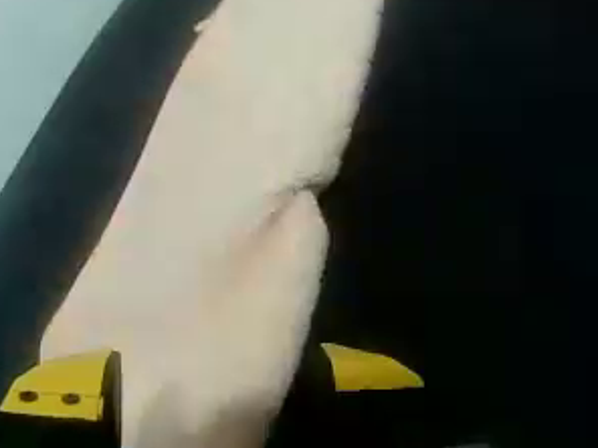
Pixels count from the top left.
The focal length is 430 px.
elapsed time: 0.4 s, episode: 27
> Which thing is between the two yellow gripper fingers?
the cream-colored cloth
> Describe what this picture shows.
A fuzzy cream-colored cloth stretches up from between a gripper's two yellow fingers, against a mostly black background with a pale area in the upper left corner.
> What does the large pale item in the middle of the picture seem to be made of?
soft, fuzzy fabric
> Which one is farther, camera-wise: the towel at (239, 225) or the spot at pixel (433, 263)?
The towel at (239, 225)
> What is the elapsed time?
0.4 s
